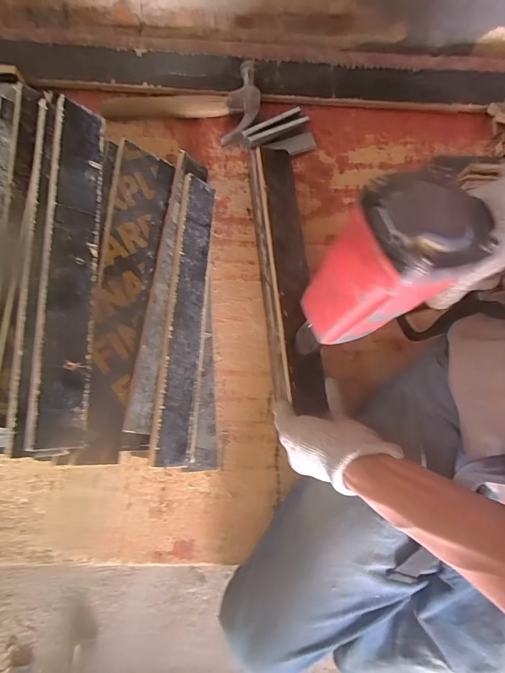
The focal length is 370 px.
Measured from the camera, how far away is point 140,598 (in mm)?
1023

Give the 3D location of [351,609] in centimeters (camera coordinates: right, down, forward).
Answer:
(10.7, 29.6, 40.0)

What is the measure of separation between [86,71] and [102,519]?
2.136 feet

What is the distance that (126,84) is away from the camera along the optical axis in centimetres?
57.4

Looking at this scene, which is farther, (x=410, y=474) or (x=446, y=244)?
(x=410, y=474)

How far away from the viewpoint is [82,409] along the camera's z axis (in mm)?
364

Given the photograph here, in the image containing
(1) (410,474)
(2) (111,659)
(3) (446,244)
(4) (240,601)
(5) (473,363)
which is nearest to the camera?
(3) (446,244)

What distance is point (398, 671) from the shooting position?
505 mm

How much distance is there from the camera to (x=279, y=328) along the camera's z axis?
0.471 m

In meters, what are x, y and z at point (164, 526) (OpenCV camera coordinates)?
(-0.112, 0.241, 0.468)

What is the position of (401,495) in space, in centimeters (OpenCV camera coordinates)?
(12.6, 13.4, 31.1)

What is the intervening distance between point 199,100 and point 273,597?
68.1 cm

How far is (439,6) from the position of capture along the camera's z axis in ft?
2.003

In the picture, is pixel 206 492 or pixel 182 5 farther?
pixel 182 5

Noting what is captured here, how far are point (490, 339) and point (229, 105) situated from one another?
48.9cm

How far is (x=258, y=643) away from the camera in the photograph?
408 mm

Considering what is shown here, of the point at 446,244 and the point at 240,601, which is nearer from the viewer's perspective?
the point at 446,244

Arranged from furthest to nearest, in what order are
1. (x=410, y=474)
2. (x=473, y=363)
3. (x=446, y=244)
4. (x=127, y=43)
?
(x=127, y=43)
(x=473, y=363)
(x=410, y=474)
(x=446, y=244)

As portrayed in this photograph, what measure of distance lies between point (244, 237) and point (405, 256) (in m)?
0.366

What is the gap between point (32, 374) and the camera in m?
0.340

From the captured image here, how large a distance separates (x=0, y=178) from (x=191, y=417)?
33.5 cm

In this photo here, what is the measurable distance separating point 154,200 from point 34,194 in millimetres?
136

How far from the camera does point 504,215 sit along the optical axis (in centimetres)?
27.5
